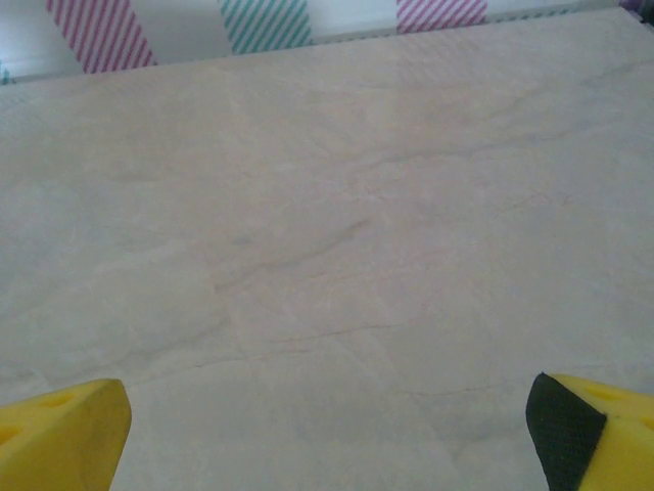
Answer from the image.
the spot at pixel column 17, row 126 camera depth (millimeters): 374
the spot at pixel column 516, row 248 camera depth (millimeters): 210
the spot at pixel column 304, row 198 camera depth (millimeters): 255
